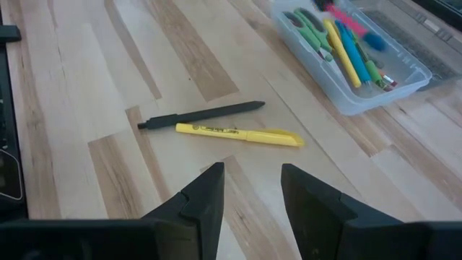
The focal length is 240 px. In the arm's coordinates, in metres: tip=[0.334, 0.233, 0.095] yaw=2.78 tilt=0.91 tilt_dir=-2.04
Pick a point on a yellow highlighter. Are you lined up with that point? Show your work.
Yellow highlighter: pixel (273, 136)
Where the gripper would land if lowered vertically: (226, 220)
Offset right in the picture: about 0.048 m
Offset up in the picture: about 0.085 m
Picture right, in the arm's axes = (cos(yaw), sin(yaw)) = (cos(2.78), sin(2.78)) = (-0.935, 0.354)
Picture up, in the arm's axes = (-sin(yaw), cos(yaw)) = (-0.354, -0.935)
Move = offset right * picture right + offset up * picture up = 0.048 * (-0.935, 0.354) + 0.085 * (-0.354, -0.935) = (-0.075, -0.062) m
Goal = tip + move = (0.334, 0.233) + (-0.075, -0.062) = (0.259, 0.171) m
Length of the move = sqrt((-0.075)^2 + (-0.062)^2) = 0.097 m
Lined up (within 0.02 m)? 0.097 >= 0.02, so no
